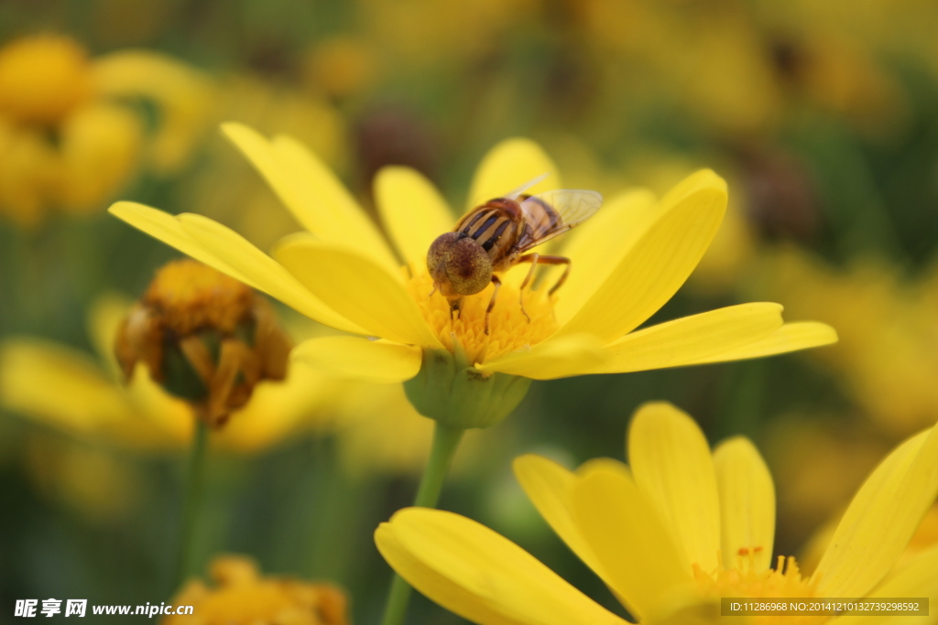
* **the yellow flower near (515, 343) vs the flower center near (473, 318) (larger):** the yellow flower
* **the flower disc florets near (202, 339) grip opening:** 1.3cm
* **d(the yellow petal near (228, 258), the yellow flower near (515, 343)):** 2.4cm
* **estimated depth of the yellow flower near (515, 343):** 11.5cm
